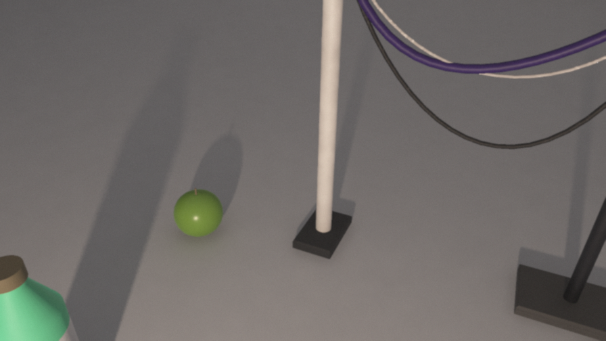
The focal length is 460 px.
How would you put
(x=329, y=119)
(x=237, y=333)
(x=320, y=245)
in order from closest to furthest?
1. (x=237, y=333)
2. (x=329, y=119)
3. (x=320, y=245)

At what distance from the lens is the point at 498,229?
0.69 m

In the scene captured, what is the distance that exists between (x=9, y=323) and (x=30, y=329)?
0.65 inches

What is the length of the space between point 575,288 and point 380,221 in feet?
0.88

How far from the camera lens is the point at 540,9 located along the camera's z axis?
200.3cm

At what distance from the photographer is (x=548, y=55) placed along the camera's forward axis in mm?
435

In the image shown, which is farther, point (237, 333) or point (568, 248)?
point (568, 248)

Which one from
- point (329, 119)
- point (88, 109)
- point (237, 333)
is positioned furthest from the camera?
point (88, 109)

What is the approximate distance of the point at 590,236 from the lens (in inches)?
19.83

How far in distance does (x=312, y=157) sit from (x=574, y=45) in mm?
511

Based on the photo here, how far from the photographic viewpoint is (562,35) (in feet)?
5.36

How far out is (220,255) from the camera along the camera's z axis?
2.078 feet

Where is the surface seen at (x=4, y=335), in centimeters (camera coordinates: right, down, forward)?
(-23.3, 12.9, 35.7)

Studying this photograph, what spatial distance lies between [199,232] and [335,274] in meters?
0.20

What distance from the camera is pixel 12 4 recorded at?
197.5cm

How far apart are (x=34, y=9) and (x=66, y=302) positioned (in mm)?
1769

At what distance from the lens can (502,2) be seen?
2.12m

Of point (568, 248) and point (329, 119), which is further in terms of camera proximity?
point (568, 248)

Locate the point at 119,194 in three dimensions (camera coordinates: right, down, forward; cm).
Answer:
(-30.4, 4.0, 75.7)

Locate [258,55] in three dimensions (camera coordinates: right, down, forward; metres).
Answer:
(-0.135, -0.350, 1.398)

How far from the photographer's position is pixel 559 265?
2.044ft

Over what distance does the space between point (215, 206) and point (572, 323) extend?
0.46m
